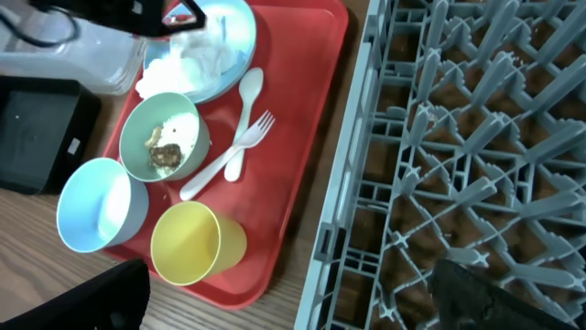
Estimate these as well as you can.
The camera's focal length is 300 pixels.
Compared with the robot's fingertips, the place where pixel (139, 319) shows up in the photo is lower.
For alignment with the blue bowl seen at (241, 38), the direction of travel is left.
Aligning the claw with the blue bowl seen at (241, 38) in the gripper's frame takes 7.2 cm to the left and 6.0 cm up.
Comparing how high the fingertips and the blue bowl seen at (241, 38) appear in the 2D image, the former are lower.
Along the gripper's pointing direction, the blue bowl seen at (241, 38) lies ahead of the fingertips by 38.5 cm.
